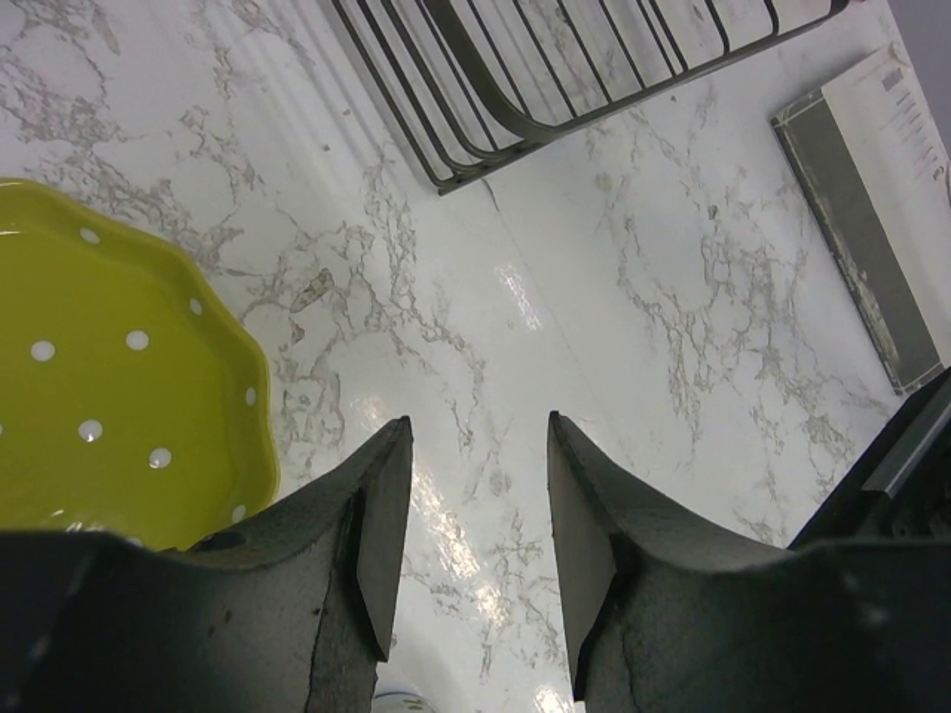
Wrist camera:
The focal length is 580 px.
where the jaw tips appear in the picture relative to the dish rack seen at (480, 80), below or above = Below.
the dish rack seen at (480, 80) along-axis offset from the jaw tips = 11.4 cm.
